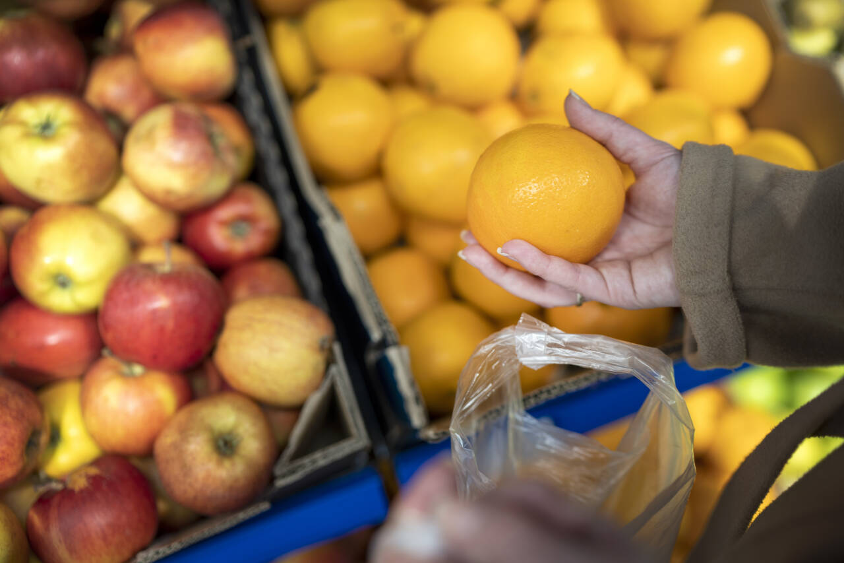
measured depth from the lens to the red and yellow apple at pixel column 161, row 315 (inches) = 15.2
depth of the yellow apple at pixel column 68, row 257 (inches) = 15.6
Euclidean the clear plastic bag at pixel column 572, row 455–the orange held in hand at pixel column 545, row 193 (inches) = 6.2
